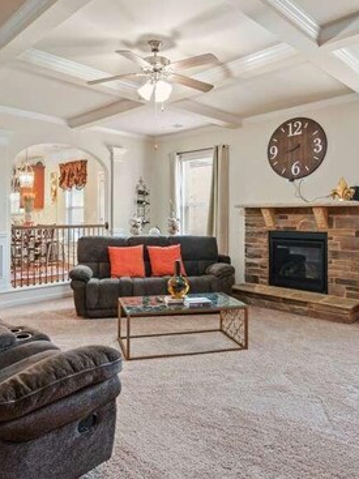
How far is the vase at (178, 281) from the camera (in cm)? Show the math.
Endpoints: (175, 260), (182, 298)
True size ≈ 38.9 cm
Size in pixels = √((182 − 175)² + (298 − 260)²) = 39 px
Focal length ≈ 390 px
Distance = focal length × true size / size in pixels = 390 × 38.9 / 39 = 389.0 cm
